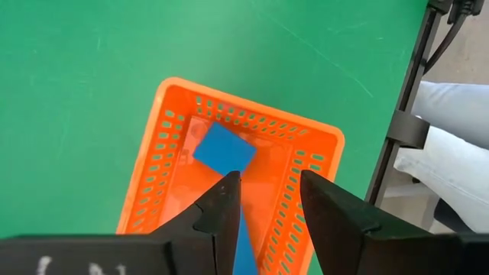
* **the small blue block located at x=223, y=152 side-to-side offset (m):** 0.027 left
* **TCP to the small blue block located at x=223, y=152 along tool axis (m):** 0.068
